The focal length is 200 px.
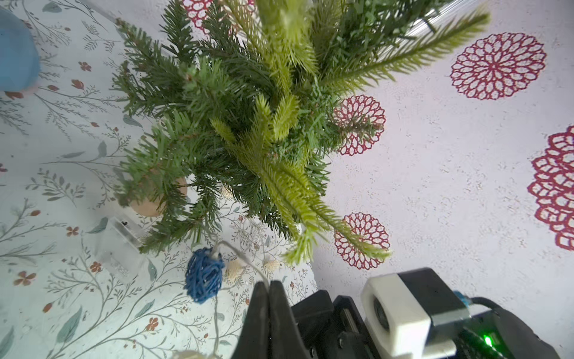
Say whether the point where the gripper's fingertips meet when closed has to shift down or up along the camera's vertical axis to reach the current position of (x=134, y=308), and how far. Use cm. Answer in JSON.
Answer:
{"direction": "down", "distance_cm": 11.0}

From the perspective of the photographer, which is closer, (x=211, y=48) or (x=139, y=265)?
(x=211, y=48)

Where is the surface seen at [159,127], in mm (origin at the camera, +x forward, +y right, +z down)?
(155, -88, -36)

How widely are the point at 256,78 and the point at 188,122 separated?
0.07 meters

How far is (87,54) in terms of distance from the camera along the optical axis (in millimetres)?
336

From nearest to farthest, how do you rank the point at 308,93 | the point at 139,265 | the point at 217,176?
the point at 308,93 < the point at 217,176 < the point at 139,265

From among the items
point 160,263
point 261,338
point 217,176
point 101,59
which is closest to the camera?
point 261,338

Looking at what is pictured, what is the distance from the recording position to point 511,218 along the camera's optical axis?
48.5 centimetres

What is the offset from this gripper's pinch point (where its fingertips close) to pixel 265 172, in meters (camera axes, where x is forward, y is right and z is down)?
(0.063, -0.007, -0.054)

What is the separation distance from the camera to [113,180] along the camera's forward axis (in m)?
0.30

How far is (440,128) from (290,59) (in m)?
0.65

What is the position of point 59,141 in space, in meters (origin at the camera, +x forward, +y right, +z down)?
(0.266, -0.283, -0.046)

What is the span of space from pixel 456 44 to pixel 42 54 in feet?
1.56

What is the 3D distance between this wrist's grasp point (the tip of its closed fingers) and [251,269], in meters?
0.38

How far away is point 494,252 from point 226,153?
2.246 feet

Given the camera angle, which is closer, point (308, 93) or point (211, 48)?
point (308, 93)

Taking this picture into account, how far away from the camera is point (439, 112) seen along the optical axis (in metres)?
0.59

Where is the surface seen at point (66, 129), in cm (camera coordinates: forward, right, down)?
(27.7, -28.4, -6.2)

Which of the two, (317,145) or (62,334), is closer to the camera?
(317,145)

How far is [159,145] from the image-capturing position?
0.15 m

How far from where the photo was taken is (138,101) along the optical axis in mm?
206

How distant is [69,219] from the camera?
0.25 meters

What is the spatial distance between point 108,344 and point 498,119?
2.888 feet

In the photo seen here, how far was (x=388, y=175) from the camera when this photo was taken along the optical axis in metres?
0.65

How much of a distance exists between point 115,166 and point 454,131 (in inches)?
31.47

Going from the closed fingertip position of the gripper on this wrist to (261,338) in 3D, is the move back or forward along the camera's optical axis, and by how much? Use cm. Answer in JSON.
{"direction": "back", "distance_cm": 3.4}

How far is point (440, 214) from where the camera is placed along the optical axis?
56.2cm
